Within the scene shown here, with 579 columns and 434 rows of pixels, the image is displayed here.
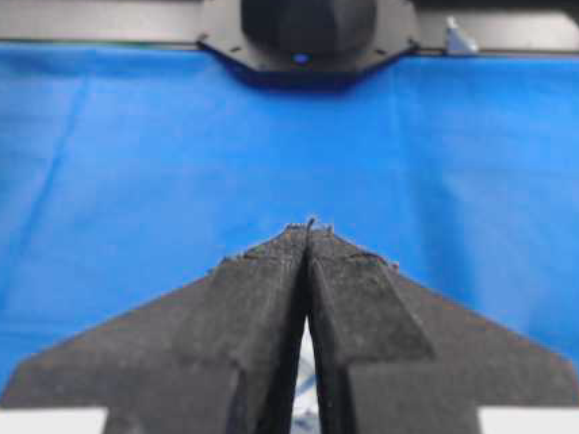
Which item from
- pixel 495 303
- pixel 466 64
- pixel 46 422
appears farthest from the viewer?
pixel 466 64

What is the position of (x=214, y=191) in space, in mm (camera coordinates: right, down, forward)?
(-56, -19, 638)

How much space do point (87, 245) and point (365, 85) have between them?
291mm

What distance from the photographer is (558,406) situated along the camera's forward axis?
0.269ft

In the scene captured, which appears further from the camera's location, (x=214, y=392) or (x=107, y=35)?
(x=107, y=35)

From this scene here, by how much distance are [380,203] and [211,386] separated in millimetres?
544

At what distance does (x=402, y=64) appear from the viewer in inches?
30.40

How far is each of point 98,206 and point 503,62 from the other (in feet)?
1.27

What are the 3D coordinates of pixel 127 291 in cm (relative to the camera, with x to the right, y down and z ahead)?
(-10.3, 4.8, 55.1)

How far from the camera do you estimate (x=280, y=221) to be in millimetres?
610

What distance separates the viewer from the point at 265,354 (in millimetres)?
109

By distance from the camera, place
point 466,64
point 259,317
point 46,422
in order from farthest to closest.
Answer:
1. point 466,64
2. point 259,317
3. point 46,422

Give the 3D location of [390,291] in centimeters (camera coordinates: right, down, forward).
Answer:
(1.4, 1.0, 11.9)

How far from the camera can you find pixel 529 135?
0.70 m

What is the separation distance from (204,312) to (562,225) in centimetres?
53.8

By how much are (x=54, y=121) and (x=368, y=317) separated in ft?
2.10

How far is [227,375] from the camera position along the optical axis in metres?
0.09

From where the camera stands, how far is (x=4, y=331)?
0.52 metres

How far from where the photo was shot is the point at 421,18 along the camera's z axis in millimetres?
852

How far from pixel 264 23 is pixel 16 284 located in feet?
1.11

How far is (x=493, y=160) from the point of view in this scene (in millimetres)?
671

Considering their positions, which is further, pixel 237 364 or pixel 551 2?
pixel 551 2
